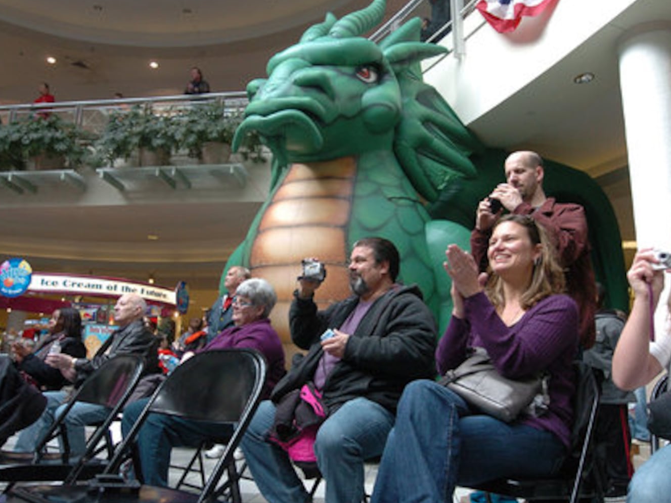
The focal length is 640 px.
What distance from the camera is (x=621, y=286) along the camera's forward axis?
5.61 metres

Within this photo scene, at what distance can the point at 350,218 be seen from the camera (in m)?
4.39

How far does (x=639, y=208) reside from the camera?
3.98 meters

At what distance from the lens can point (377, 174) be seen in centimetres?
469

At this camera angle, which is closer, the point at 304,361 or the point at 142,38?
the point at 304,361

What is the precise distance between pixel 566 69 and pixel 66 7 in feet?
38.8

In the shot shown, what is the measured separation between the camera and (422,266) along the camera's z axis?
4447 millimetres

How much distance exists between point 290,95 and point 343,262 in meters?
1.20

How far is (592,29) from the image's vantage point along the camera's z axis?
4.20 meters

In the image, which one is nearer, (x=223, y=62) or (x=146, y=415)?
(x=146, y=415)

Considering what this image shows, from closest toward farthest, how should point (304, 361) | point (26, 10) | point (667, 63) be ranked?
point (304, 361)
point (667, 63)
point (26, 10)

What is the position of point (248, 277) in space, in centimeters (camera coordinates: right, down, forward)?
(-57, 17, 416)

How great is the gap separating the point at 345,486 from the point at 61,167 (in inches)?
343

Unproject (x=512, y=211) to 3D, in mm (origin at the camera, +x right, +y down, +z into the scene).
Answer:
(674, -152, 2445)

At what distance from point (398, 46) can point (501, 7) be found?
83cm

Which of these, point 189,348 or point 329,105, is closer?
point 329,105

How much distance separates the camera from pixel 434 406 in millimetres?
1570

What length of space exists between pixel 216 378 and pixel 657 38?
11.9ft

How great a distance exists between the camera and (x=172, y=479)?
12.5 ft

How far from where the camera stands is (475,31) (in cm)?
550

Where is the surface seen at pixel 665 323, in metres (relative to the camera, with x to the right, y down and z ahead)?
(0.85, 0.19, 1.68)

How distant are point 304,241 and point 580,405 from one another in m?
2.77

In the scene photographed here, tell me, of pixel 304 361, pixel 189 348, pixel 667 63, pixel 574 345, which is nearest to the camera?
pixel 574 345
